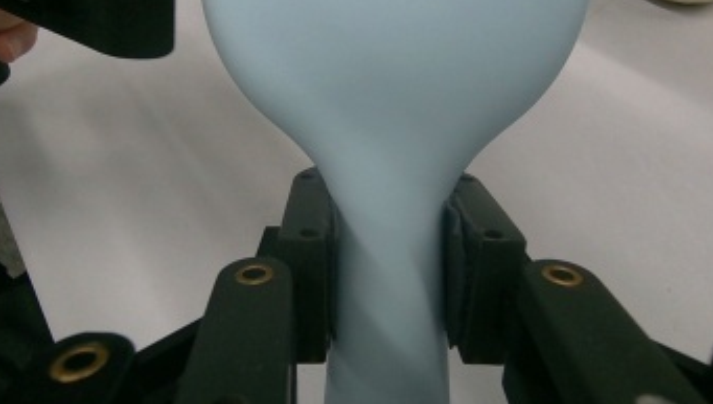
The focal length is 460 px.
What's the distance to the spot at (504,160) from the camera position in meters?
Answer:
around 0.202 m
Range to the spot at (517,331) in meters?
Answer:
around 0.073 m
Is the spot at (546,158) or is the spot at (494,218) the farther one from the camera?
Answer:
the spot at (546,158)
